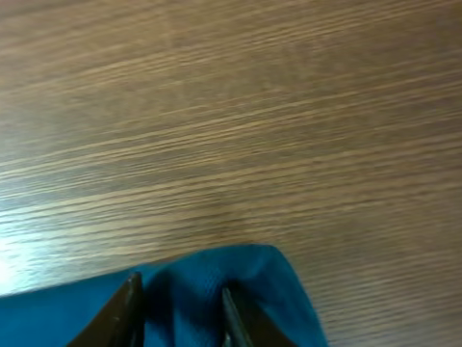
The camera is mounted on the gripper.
From the end effector fingertips to the blue fabric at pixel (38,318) it is 3.9 inches.
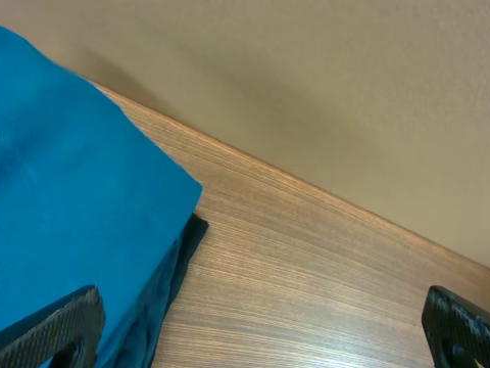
From the end effector fingertips to the blue fabric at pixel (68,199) it is 7.2 inches.
